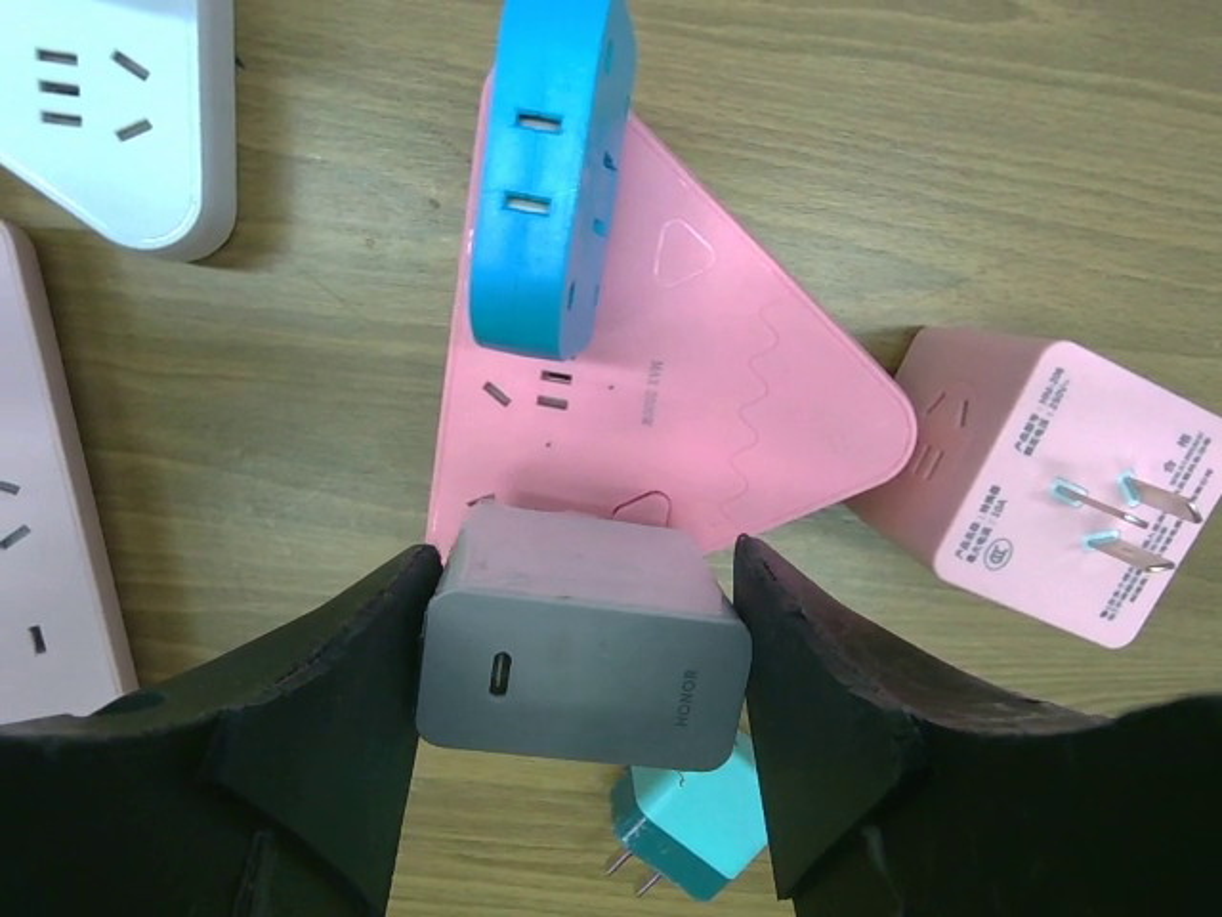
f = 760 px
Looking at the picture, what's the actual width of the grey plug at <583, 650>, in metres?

0.054 metres

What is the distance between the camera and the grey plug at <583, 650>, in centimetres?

12.3 centimetres

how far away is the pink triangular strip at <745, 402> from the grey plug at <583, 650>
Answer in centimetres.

8.1 centimetres

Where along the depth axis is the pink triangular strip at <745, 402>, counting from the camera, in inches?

7.1 inches

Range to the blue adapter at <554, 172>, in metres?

0.120 metres

